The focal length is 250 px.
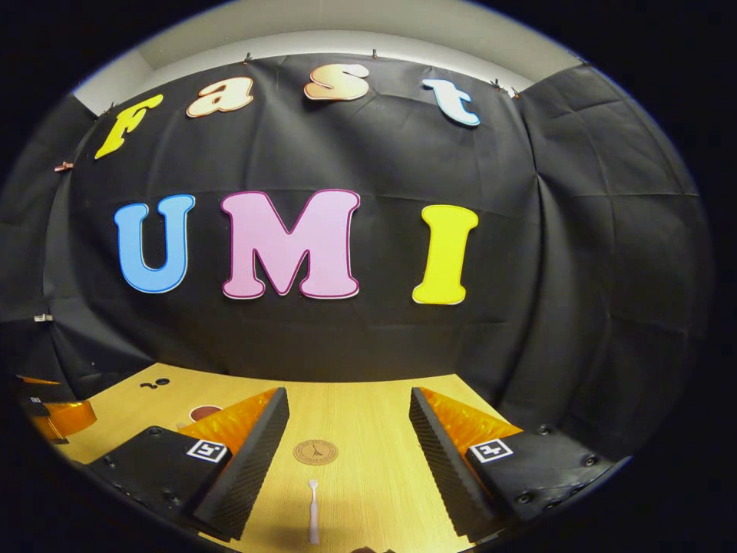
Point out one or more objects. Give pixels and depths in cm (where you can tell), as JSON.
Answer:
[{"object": "round coaster", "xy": [315, 452], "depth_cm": 36.6}, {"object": "toothbrush", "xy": [313, 511]}]

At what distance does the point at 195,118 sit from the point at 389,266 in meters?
0.819

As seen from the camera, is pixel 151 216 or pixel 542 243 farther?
pixel 542 243

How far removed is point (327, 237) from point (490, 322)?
569 millimetres

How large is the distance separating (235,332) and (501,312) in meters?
0.811

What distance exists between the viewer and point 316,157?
57.3 centimetres

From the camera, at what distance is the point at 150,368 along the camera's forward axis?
52.3cm

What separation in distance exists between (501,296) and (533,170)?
545mm

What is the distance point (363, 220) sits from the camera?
2.012 ft

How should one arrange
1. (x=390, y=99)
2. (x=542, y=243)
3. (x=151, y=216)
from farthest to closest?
(x=542, y=243), (x=390, y=99), (x=151, y=216)

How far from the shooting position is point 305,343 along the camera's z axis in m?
0.648

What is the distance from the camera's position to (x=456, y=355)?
2.343ft

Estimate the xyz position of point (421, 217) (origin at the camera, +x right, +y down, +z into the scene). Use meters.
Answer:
(0.144, -0.177, 0.631)

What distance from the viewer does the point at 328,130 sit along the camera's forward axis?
22.53 inches

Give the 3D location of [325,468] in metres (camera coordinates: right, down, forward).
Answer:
(-0.064, 0.400, 0.316)

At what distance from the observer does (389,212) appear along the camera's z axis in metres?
0.620

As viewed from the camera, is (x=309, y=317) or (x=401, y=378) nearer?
(x=309, y=317)

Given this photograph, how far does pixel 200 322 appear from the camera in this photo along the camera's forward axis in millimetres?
586
